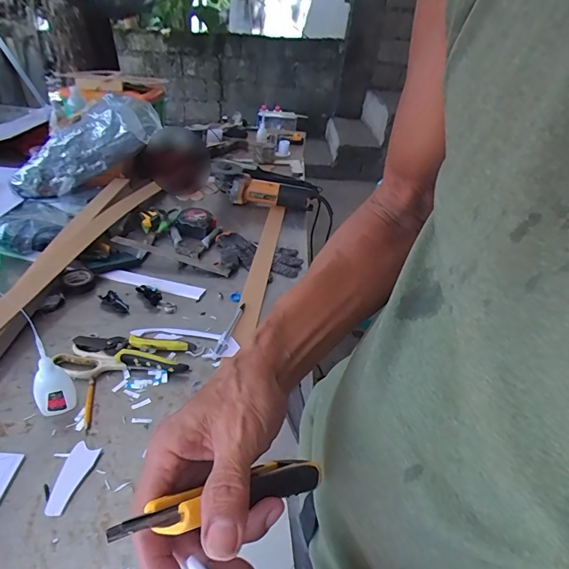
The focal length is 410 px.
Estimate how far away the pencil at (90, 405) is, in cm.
51.8
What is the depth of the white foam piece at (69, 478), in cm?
43.6
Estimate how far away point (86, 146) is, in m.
0.95
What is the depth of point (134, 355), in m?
0.58
